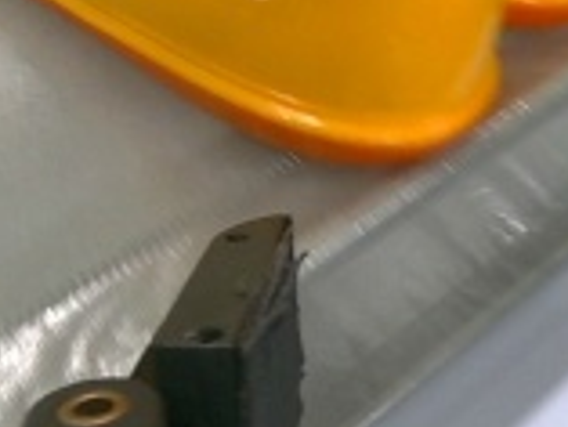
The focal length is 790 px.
the depth at the spot at pixel <367, 349>? No need to be exact.
14 inches
How far does the camera sit from the spot at pixel <515, 110>? No need to be exact.
7 inches
Not the pixel distance, the real one: how far is the spot at pixel <475, 244> from the spot at pixel <367, 349>? No need to be exact.
3 inches
I want to know how far the spot at pixel <378, 305> is from the camera. No need to be exact.
14 inches
Estimate how far from the lens the spot at pixel <410, 124> is. No need to be exact.
7 inches
Need the closer of the spot at pixel <475, 244> and the spot at pixel <472, 103> to the camera.
the spot at pixel <472, 103>
If I'm looking through this camera, how far away is the spot at pixel <334, 341>? No need to be exact.
14 inches
